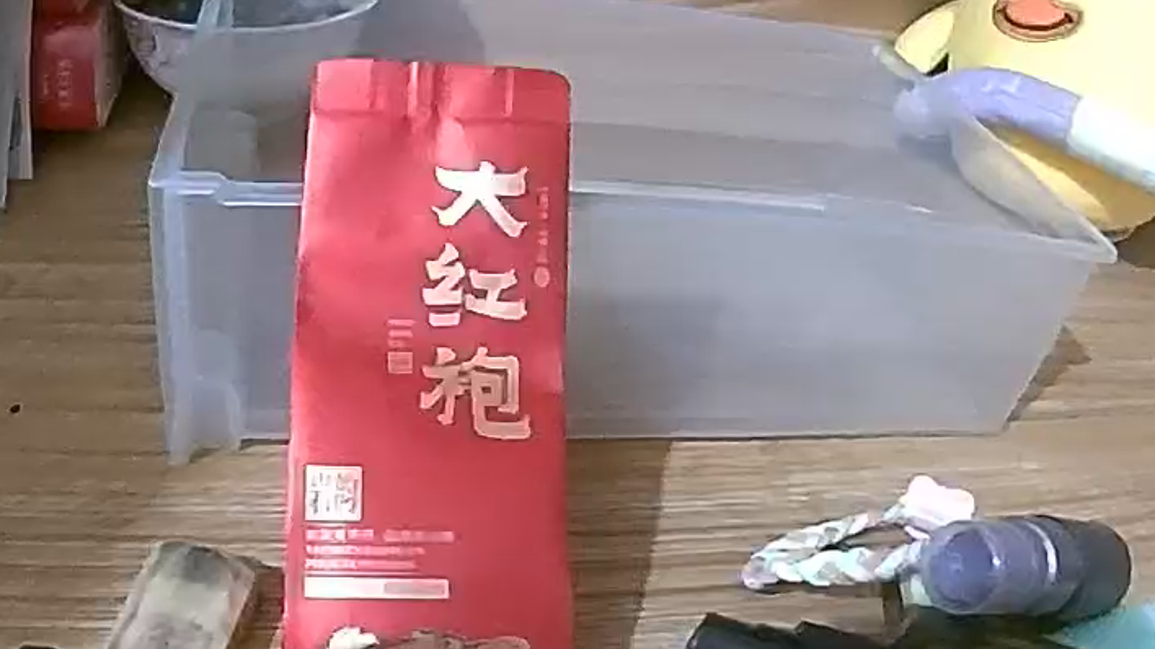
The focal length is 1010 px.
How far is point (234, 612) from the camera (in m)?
0.194
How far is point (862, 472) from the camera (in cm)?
27.6
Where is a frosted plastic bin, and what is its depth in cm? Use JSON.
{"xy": [772, 271], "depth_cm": 23.7}
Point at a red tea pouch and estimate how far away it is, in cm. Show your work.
Location: (428, 388)
Opposite edges: (292, 392), (563, 392)
Size in pixels = 563 − 292 = 271 px
True size ≈ 5.3 cm
Depth = focal length × true size ÷ size in pixels = 1010 × 5.3 ÷ 271 = 19.8 cm
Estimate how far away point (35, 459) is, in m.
0.231
